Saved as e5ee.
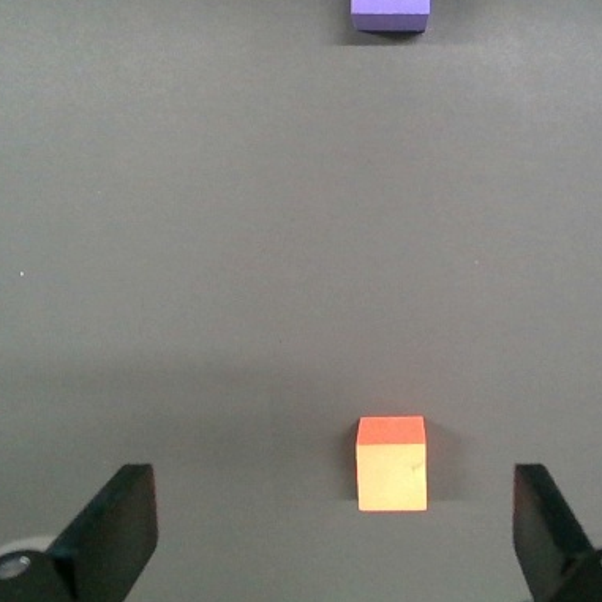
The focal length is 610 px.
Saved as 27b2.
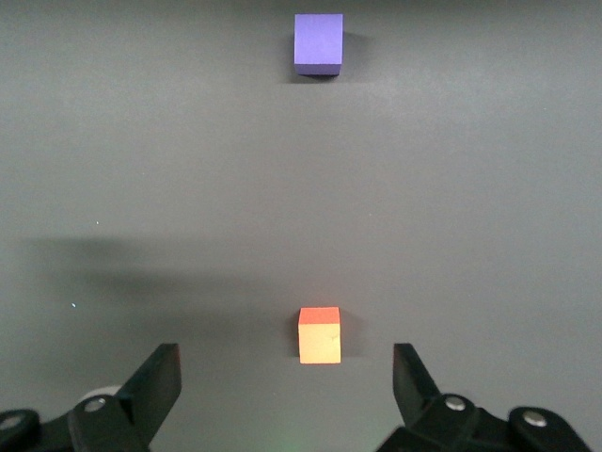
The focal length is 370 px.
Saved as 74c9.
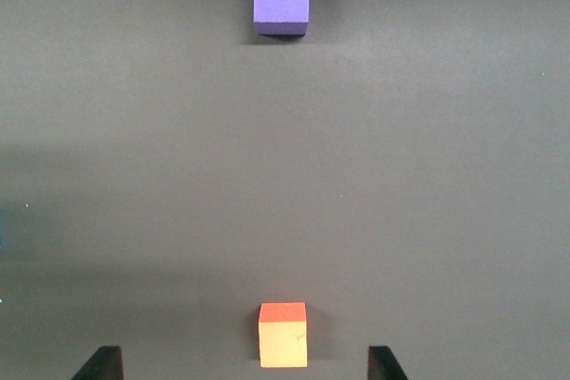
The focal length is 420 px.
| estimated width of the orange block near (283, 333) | 6 cm |
